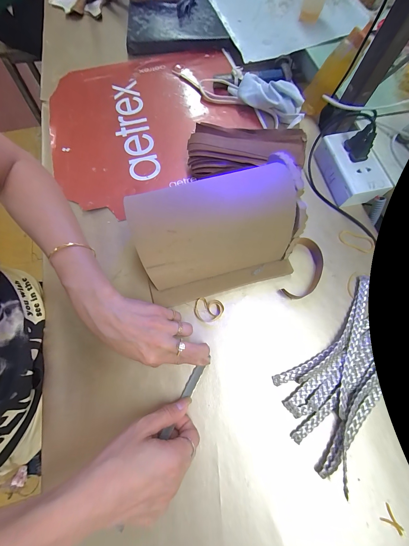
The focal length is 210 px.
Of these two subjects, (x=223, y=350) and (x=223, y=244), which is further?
(x=223, y=350)

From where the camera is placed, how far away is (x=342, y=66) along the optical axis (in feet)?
1.17

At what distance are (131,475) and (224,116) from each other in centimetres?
55.6

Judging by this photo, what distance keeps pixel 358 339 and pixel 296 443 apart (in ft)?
0.50

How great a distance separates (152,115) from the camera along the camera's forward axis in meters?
0.42

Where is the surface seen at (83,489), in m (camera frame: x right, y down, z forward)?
(-0.098, 0.174, 0.171)

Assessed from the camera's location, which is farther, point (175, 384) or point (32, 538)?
point (175, 384)

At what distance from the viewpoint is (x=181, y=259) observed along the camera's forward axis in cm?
25.3

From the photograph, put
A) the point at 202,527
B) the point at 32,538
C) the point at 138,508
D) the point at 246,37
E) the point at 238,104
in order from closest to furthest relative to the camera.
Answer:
the point at 32,538
the point at 138,508
the point at 202,527
the point at 238,104
the point at 246,37

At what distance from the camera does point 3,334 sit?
0.780 ft

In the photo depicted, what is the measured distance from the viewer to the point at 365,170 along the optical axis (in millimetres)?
339

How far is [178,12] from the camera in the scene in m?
0.49

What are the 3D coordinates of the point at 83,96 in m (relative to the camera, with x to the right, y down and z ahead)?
(-0.258, -0.378, 0.453)

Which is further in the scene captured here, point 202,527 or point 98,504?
point 202,527

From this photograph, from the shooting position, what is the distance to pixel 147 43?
0.48 m

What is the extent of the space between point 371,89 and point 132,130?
40.6 centimetres

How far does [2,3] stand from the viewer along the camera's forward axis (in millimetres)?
711

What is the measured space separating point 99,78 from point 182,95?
0.648 feet

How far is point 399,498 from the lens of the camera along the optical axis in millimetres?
237

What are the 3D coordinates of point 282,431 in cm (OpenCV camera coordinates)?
(9.5, 19.3, 25.8)

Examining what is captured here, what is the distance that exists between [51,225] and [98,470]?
250 mm

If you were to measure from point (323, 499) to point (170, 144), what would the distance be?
1.824 feet

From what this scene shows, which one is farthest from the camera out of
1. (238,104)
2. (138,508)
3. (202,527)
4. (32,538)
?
(238,104)
